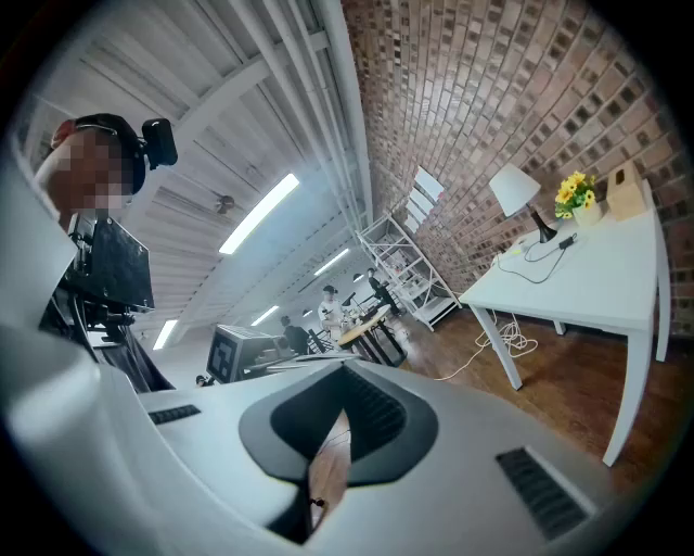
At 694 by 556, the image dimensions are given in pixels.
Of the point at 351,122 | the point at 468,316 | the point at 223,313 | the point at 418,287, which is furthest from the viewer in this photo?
the point at 223,313

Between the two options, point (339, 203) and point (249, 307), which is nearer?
point (339, 203)

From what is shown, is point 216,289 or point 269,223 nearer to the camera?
point 269,223

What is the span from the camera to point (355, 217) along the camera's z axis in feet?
11.419

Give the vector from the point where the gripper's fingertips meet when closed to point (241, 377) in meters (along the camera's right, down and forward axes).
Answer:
(-0.102, 0.054, 0.030)

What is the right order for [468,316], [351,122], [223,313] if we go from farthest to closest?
[223,313] → [468,316] → [351,122]

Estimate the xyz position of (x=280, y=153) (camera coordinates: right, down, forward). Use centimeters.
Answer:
(-79.2, -144.7, 163.1)

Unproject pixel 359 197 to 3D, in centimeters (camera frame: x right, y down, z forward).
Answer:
(28.0, -165.6, 332.0)

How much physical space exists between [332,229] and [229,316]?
3.856m

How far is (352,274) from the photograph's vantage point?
4558mm

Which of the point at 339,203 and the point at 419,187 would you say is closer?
the point at 419,187

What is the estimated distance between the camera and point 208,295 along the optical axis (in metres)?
2.732

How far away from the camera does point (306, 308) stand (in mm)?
4599

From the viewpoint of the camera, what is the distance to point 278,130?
4.449 ft

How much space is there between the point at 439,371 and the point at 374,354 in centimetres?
121.3

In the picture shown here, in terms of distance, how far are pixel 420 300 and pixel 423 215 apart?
1.689m

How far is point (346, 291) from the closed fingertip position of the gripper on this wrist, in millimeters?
4426

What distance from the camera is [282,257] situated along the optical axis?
144.47 inches

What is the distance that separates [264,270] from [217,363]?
3892 mm

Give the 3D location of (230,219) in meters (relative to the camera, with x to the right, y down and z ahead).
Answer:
(-1.631, -0.767, 1.969)

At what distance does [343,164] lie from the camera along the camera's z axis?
1.889 metres

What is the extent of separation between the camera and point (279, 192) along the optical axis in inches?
57.98

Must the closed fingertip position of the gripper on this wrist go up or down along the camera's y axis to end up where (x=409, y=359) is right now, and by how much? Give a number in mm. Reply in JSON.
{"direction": "down", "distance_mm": 1082}

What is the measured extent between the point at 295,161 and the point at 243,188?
0.757 m

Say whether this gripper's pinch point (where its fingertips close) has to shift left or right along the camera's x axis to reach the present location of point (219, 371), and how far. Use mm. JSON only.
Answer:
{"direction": "left", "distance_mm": 136}

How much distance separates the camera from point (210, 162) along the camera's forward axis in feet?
3.844

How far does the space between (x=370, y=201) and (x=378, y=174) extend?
41.58 inches
